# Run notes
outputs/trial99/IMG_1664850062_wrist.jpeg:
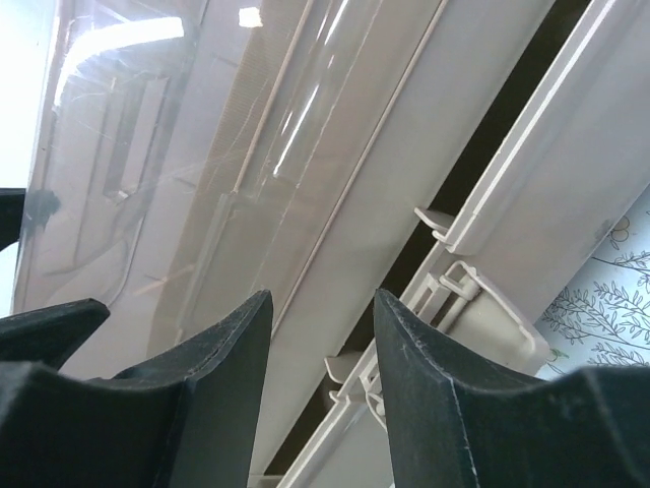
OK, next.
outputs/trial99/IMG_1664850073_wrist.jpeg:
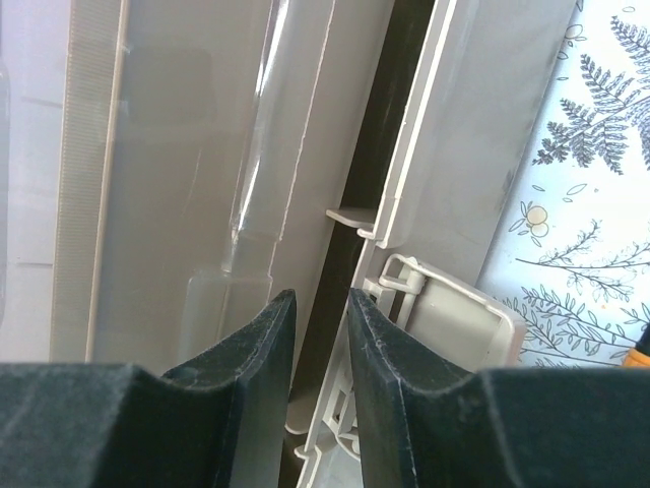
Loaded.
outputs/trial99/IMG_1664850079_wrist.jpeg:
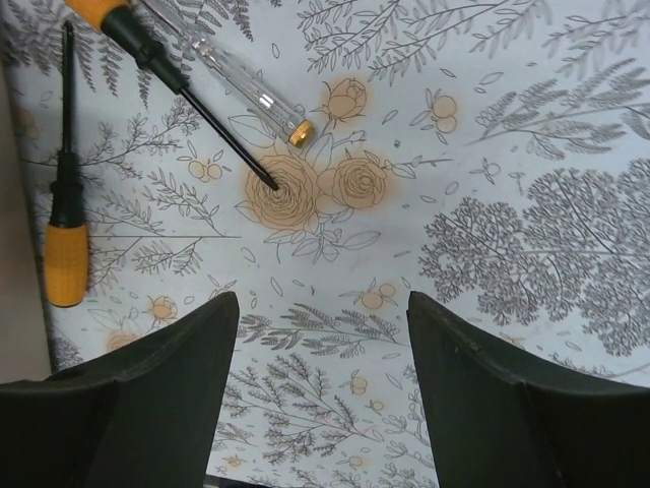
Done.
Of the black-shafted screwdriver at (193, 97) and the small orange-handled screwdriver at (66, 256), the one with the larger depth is the small orange-handled screwdriver.
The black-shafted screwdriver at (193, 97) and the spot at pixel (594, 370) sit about 254 mm from each other.
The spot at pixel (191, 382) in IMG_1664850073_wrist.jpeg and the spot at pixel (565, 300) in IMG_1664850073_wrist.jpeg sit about 190 mm from each other.
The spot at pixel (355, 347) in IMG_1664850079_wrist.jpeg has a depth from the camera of 239 mm.
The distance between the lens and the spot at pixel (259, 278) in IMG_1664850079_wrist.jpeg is 233 mm.
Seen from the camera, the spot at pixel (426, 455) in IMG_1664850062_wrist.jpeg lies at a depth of 76 mm.
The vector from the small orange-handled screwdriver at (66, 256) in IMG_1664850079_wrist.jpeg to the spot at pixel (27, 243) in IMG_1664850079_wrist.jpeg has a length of 36 mm.
